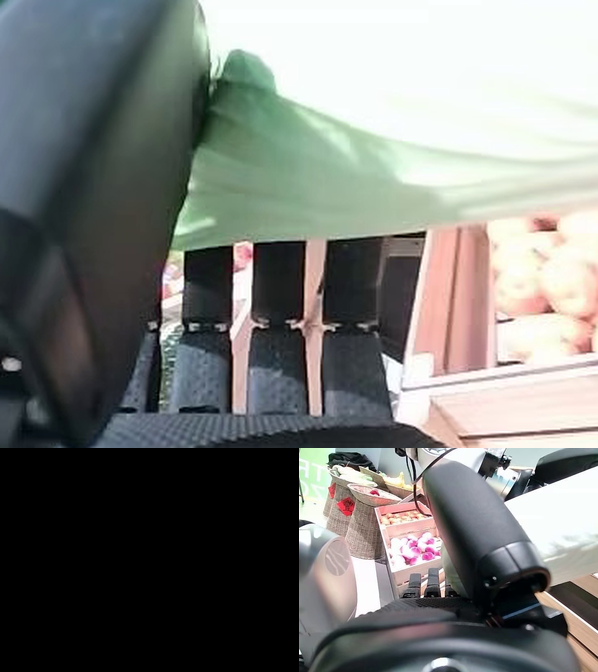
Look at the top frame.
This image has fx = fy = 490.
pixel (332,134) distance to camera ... 10.5 cm
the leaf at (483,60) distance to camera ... 10.1 cm
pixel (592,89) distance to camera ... 9.4 cm
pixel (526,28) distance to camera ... 9.9 cm
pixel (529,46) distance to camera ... 9.8 cm
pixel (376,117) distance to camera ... 10.4 cm
